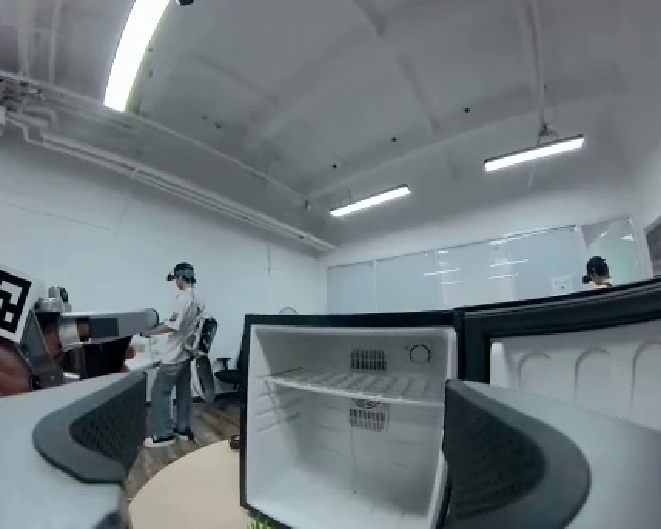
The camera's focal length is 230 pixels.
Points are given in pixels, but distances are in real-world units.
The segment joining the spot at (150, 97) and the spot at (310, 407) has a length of three hundred sixty-nine centimetres.
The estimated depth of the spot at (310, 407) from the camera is fifty-eight centimetres.
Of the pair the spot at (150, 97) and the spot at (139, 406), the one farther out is the spot at (150, 97).
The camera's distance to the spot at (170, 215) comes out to two hundred eighty centimetres.
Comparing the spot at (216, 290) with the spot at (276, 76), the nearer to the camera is the spot at (276, 76).
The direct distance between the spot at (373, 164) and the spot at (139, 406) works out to four hundred seventeen centimetres.
